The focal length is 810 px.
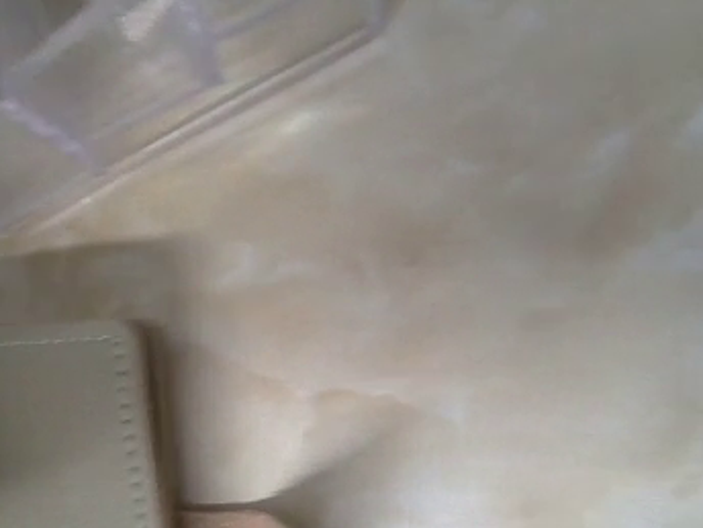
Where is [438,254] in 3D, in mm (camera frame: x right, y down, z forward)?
(15, -1, 145)

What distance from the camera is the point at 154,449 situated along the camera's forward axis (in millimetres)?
148

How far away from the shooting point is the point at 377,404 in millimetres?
150

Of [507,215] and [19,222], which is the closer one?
[507,215]

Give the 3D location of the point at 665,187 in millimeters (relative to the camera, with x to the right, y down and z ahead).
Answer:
(51, -12, 134)

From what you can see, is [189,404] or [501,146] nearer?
[501,146]

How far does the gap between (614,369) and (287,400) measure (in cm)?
6.0

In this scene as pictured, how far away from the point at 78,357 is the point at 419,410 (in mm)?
64

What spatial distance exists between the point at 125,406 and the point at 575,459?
8.1 cm

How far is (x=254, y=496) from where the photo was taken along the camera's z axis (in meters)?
0.16

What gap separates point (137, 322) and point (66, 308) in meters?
0.02

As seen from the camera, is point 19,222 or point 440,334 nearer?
point 440,334

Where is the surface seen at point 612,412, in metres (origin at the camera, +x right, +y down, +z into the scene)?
(0.044, 0.025, 0.138)

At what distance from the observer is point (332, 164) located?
150 millimetres

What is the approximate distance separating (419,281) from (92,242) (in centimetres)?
7.0

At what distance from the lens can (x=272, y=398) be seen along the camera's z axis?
156 mm

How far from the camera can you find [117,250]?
0.540ft

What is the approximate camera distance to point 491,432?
0.473ft

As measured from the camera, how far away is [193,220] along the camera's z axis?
0.16 metres

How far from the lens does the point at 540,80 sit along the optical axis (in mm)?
139
